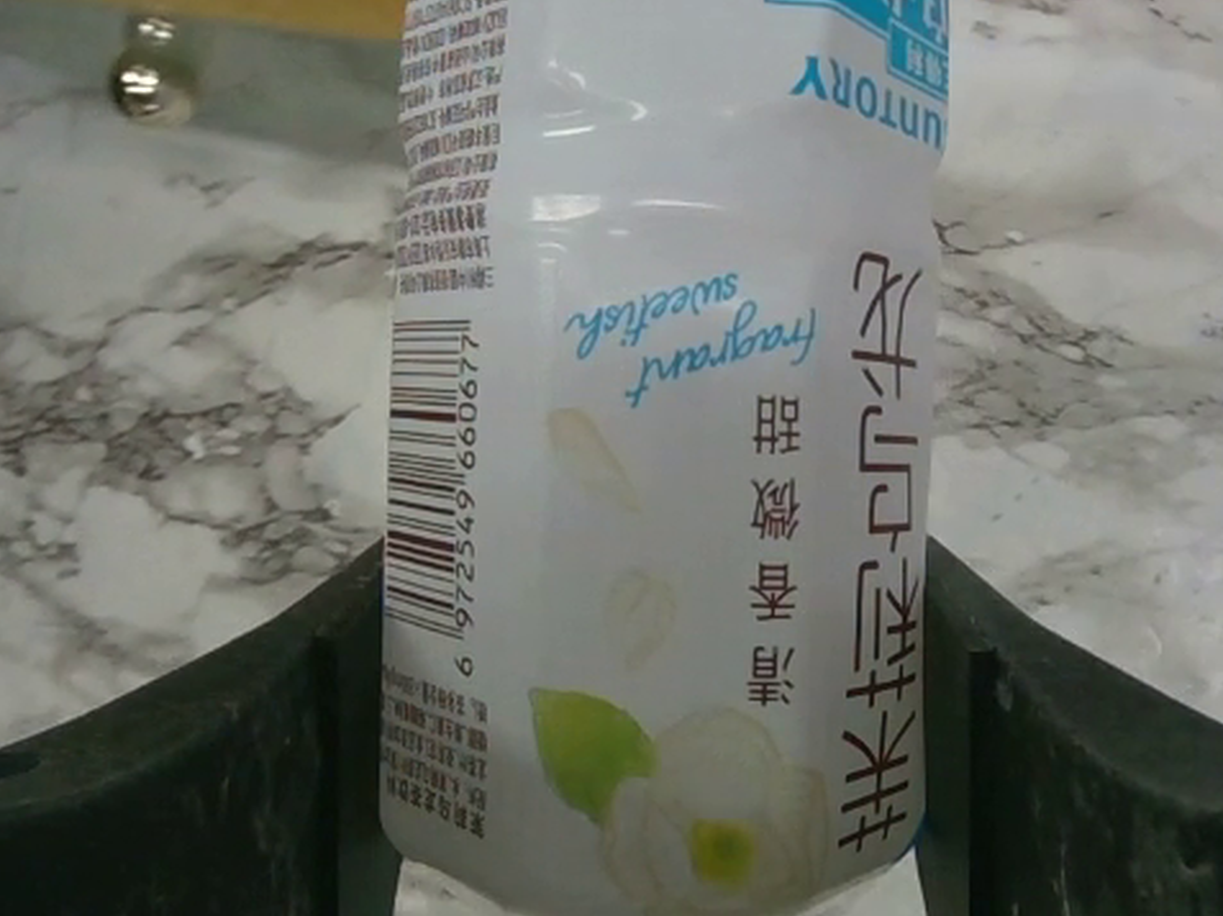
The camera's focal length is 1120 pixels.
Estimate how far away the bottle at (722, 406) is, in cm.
10.9
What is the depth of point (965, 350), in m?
0.306
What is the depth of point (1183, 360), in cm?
29.2
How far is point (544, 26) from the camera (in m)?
0.101
